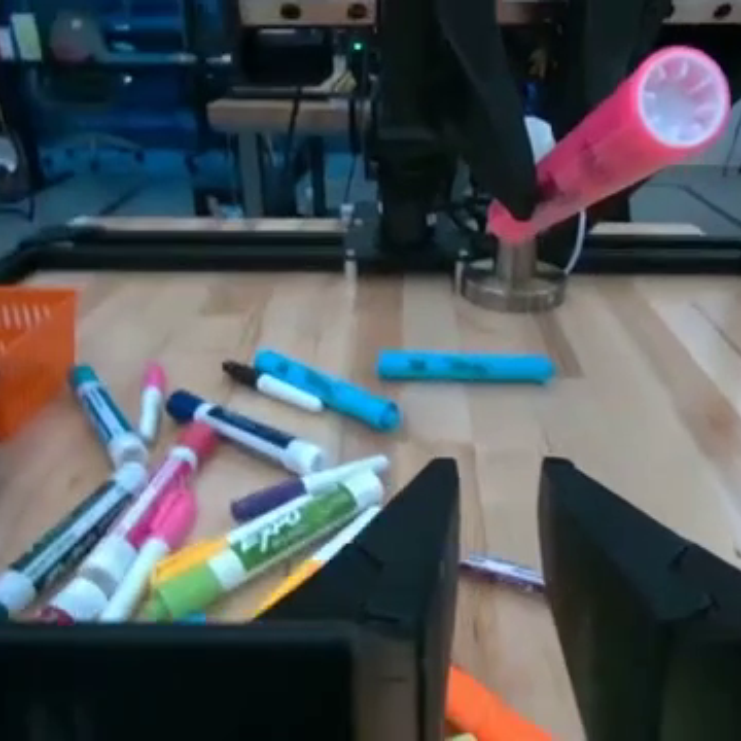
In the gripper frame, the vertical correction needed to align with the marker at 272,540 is 117 millimetres down.
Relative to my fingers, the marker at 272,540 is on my left.
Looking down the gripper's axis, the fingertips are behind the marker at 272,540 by 161 millimetres.
